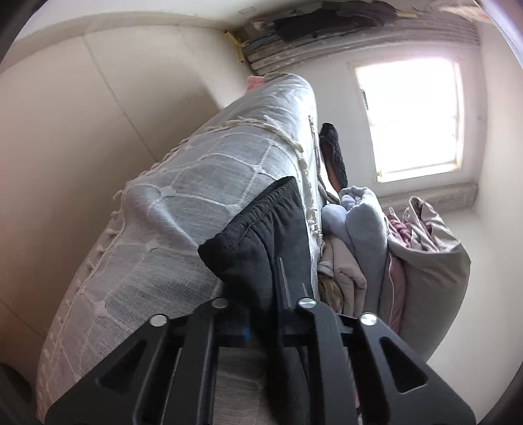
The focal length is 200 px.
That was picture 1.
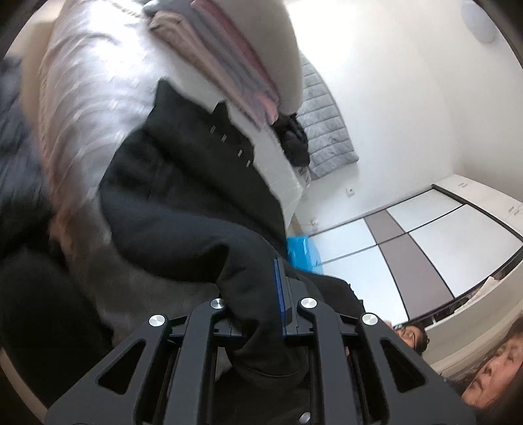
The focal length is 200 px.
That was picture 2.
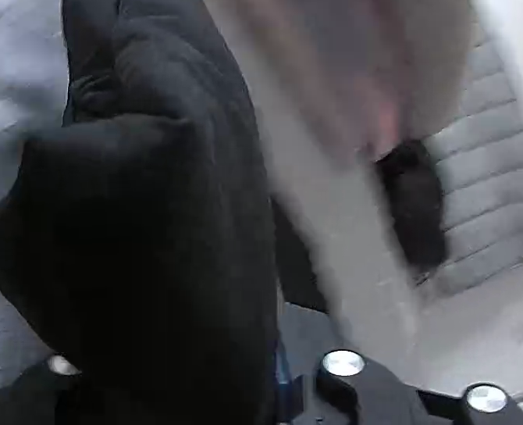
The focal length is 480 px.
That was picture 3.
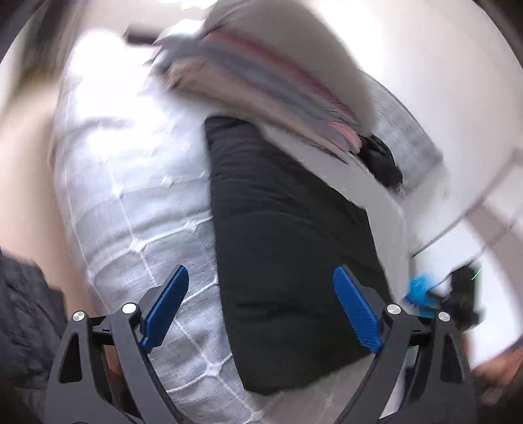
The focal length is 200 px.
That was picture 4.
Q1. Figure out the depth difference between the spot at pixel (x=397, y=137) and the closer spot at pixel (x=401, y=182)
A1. 32.8 centimeters

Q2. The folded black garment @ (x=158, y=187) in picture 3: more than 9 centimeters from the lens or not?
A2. no

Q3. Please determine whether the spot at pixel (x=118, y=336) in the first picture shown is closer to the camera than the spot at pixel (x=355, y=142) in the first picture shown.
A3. yes

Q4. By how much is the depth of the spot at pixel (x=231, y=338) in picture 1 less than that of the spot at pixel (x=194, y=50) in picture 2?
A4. 48.1 centimeters

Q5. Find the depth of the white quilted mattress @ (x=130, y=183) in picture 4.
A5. 21.6 centimeters

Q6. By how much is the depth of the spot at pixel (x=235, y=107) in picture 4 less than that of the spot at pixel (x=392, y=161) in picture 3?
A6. 94.9 centimeters

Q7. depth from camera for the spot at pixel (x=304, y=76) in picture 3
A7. 82.4 centimeters

